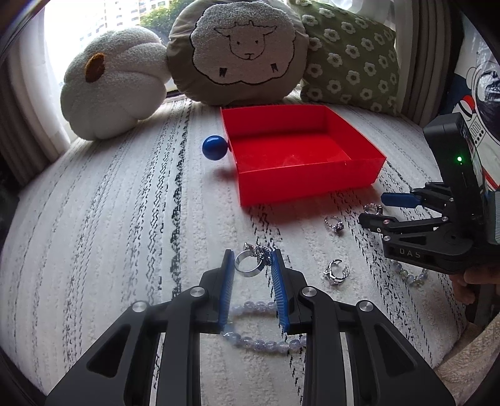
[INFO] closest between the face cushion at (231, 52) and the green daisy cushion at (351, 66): The face cushion.
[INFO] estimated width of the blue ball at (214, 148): 33 millimeters.
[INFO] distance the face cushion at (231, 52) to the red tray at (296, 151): 274 millimeters.
